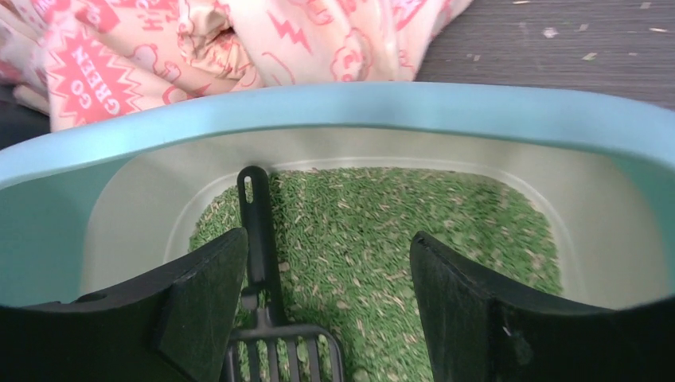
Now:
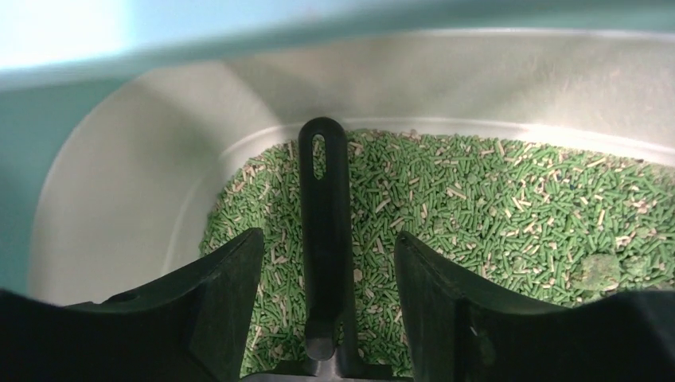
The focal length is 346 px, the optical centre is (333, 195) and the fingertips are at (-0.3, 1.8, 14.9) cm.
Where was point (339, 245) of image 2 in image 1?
[265, 244]
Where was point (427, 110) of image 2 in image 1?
[322, 154]
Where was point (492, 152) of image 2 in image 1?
[363, 176]
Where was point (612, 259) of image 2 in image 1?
[441, 235]
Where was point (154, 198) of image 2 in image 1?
[152, 225]
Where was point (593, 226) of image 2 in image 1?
[429, 216]
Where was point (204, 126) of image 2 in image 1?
[181, 179]
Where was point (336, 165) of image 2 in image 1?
[261, 194]
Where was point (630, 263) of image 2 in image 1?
[453, 237]
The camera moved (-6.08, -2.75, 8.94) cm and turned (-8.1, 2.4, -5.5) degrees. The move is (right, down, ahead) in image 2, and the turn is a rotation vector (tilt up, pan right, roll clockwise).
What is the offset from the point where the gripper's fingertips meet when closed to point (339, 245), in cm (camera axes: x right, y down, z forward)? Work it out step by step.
Match in image 1: (265, 244)
Lens distortion: small
Corrected for the turn = (265, 244) rotated by (8.1, -2.4, 5.5) degrees = (248, 188)
Parallax in x = 248 - 339 = -91 px
Pixels from centre = 248 - 333 = -85 px
Depth = (focal length × move right - pixels from centre × move ahead) / parallax = (346 × (-6.08) - (-85) × 8.94) / (-91) = (-2103.68 - (-759.9)) / (-91) = -1343.78 / (-91) = 14.8 cm
Right of the camera = (x - centre x) × depth / focal length = (339 - 333) × 14.8 / 346 = 0.3 cm
Down from the camera = (y - centre y) × depth / focal length = (245 - 195) × 14.8 / 346 = 2.1 cm
Offset = (right, down, depth) - fingertips = (0.3, 2.1, 14.8) - (-0.3, 1.8, 14.9) = (0.6, 0.3, -0.1) cm
Is that point where the fingertips would close? yes
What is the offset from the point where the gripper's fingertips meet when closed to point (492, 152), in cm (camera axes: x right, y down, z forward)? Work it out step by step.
Match in image 1: (363, 176)
Lens distortion: small
Corrected for the turn = (363, 176) rotated by (8.1, -2.4, 5.5) degrees = (353, 129)
Parallax in x = 353 - 492 = -139 px
Pixels from centre = 353 - 333 = 20 px
Depth = (focal length × move right - pixels from centre × move ahead) / parallax = (346 × (-6.08) - 20 × 8.94) / (-139) = (-2103.68 - 178.8) / (-139) = -2282.48 / (-139) = 16.4 cm
Right of the camera = (x - centre x) × depth / focal length = (492 - 333) × 16.4 / 346 = 7.5 cm
Down from the camera = (y - centre y) × depth / focal length = (152 - 195) × 16.4 / 346 = -2.0 cm
Offset = (right, down, depth) - fingertips = (7.5, -2.0, 16.4) - (-0.3, 1.8, 14.9) = (7.8, -3.8, 1.5) cm
Is that point where the fingertips would close? no
